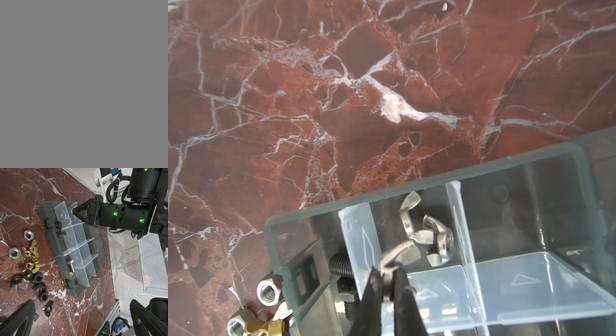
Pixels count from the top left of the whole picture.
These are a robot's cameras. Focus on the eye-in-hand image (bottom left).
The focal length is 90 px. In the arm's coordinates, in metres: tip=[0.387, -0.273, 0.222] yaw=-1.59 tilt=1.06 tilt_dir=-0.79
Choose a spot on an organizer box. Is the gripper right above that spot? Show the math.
Organizer box: pixel (53, 243)
Spot straight below the gripper: (12, 287)
Gap right in the image ≈ 0.085 m
Gap up in the image ≈ 0.114 m
Image right, in the arm's axes = (cos(yaw), sin(yaw)) = (cos(-1.59), sin(-1.59)) = (-0.019, -1.000)
Image up, in the arm's axes = (-sin(yaw), cos(yaw)) = (1.000, -0.019)
Move = gap right * image right + gap up * image up = 0.085 * (-0.019, -1.000) + 0.114 * (1.000, -0.019) = (0.112, -0.087) m
Target = tip + move = (0.387, -0.273) + (0.112, -0.087) = (0.499, -0.360) m
Length of the move = sqrt(0.112^2 + (-0.087)^2) = 0.142 m
Lined up (within 0.02 m)? 0.142 >= 0.02, so no
